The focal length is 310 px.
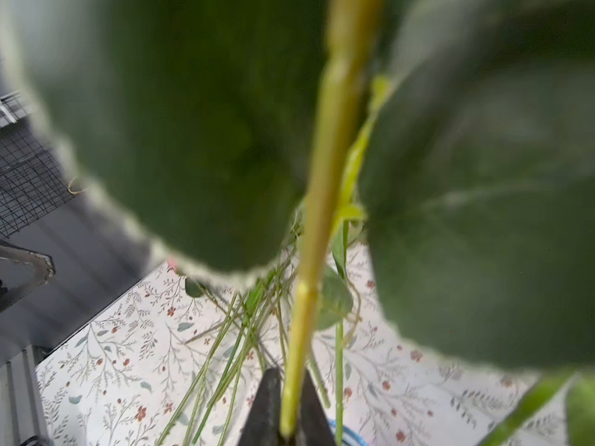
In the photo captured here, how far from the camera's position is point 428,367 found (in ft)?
1.452

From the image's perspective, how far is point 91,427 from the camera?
19.02 inches

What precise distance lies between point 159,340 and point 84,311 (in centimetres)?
24.3

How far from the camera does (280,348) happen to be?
0.504 metres

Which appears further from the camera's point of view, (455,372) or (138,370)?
(138,370)

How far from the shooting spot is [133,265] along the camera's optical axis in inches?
27.70

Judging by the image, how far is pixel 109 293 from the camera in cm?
69.1

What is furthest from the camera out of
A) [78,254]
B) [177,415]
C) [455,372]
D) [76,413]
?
[78,254]

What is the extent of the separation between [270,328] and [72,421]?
343 millimetres

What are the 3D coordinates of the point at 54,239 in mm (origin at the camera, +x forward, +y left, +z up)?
(575, 465, -29)

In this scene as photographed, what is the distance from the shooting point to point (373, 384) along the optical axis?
0.443 metres

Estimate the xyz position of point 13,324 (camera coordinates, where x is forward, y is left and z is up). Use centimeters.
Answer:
(58.5, 54.9, -18.3)

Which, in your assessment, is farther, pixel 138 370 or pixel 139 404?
pixel 138 370

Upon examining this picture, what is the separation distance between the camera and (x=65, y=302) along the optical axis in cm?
63.5

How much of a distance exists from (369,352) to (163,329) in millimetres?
371

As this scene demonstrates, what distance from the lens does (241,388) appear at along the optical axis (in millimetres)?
476

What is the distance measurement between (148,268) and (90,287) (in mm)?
120

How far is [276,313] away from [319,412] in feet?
1.565

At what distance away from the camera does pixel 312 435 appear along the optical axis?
69 mm

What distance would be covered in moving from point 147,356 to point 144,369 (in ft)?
0.066

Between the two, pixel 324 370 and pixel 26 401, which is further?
pixel 26 401

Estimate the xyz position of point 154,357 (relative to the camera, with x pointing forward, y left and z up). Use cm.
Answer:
(54.1, 25.2, -21.9)

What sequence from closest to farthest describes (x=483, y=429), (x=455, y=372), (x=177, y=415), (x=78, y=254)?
(x=483, y=429) → (x=455, y=372) → (x=177, y=415) → (x=78, y=254)
